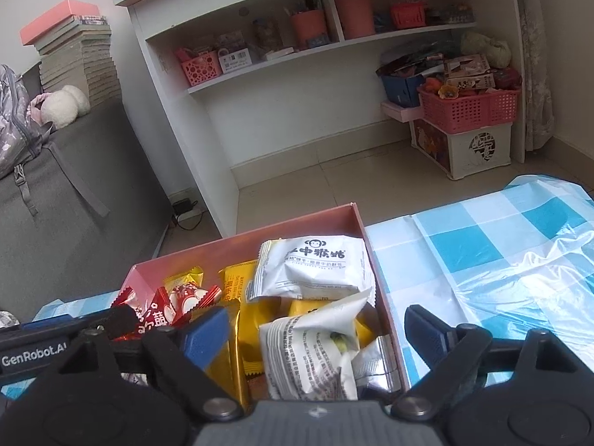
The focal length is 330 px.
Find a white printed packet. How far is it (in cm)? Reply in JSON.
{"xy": [305, 267], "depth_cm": 21.6}
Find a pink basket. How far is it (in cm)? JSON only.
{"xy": [468, 113], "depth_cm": 80.8}
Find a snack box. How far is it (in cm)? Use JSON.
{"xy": [221, 253], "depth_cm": 32.2}
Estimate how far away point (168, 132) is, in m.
1.03
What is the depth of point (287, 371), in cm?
15.6
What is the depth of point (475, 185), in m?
0.91
